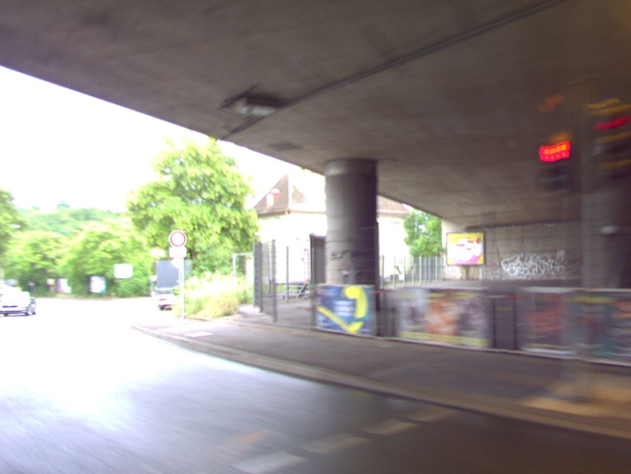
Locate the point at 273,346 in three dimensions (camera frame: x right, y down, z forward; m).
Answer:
(-0.78, 2.03, 11.23)

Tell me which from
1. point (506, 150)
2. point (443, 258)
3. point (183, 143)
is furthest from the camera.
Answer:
point (443, 258)

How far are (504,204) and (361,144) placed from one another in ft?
60.6

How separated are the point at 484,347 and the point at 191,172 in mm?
40503

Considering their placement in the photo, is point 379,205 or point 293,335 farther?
point 379,205

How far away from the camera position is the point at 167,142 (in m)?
51.7

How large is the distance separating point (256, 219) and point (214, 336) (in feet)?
118

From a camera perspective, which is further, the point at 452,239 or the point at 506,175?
the point at 452,239

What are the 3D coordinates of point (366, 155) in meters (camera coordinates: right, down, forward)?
(1.42, -2.18, 16.12)

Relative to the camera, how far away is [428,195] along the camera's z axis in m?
26.2

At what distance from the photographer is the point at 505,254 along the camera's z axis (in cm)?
4689

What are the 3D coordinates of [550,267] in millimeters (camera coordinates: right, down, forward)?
(18624, 2295, 44315)

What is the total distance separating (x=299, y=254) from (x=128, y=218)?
79.0 ft

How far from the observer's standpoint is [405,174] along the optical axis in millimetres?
19418

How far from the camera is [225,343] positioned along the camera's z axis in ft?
40.0

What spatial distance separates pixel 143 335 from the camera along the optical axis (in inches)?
683

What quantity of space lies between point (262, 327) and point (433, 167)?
7.41 meters

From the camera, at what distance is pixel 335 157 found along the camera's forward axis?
1622 cm

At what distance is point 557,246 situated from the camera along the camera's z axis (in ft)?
144

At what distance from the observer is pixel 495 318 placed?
875 cm

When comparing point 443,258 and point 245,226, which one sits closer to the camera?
point 245,226

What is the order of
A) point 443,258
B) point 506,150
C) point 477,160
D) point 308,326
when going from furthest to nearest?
point 443,258 > point 477,160 > point 506,150 > point 308,326

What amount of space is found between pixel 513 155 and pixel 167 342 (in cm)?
1047
